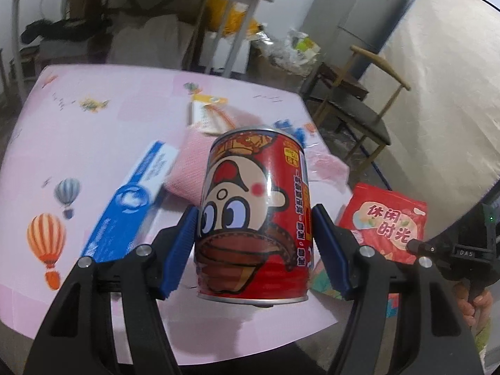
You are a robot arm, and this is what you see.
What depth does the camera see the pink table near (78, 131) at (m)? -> 0.268 metres
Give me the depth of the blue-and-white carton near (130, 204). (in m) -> 0.198 metres
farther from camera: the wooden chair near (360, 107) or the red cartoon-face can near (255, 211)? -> the wooden chair
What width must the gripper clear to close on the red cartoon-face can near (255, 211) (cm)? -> 5.4 centimetres
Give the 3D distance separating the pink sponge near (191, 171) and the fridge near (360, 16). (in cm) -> 186.4 centimetres
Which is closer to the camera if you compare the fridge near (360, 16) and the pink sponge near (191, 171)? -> the pink sponge
